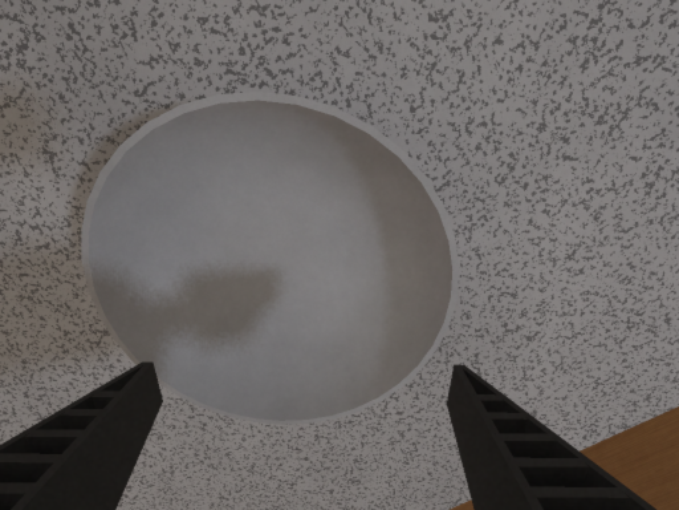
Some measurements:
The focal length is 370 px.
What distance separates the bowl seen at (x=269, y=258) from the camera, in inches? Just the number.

8.4

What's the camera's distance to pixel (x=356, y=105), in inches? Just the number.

7.1

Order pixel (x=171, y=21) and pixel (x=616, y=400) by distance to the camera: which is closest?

pixel (x=171, y=21)

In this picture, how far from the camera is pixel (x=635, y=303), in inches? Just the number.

8.9

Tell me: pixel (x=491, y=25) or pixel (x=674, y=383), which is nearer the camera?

pixel (x=491, y=25)

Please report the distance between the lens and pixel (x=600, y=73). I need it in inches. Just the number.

6.8

